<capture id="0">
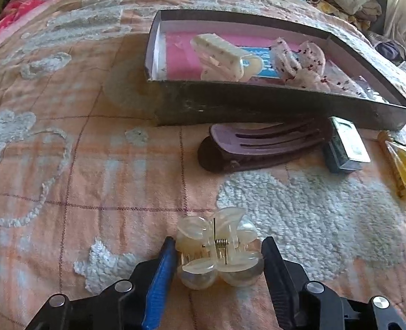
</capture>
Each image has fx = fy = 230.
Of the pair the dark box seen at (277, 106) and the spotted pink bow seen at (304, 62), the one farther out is the spotted pink bow.
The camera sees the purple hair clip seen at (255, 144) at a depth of 15 cm.
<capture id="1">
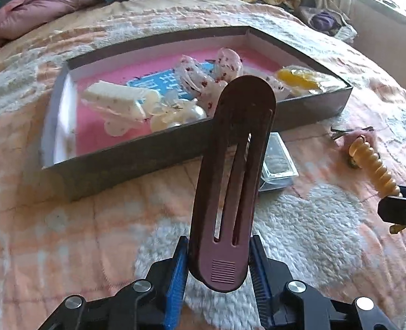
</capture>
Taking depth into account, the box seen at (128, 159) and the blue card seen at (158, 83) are 14 cm apart.
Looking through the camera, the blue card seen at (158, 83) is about 26 cm away.
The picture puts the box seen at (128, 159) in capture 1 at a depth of 15 cm.
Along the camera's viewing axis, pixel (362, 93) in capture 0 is 20 cm out.
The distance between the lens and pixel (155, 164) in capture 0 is 15 cm.
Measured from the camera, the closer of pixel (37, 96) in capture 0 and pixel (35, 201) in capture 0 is pixel (35, 201) in capture 0.
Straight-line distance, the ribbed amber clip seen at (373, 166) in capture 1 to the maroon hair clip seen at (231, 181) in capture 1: 10 cm.
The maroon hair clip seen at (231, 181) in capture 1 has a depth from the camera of 12 cm.
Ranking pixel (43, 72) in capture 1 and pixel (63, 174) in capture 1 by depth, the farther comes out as pixel (43, 72) in capture 1.
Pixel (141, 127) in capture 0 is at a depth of 17 cm.
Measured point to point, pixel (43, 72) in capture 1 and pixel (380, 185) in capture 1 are 48 cm apart.
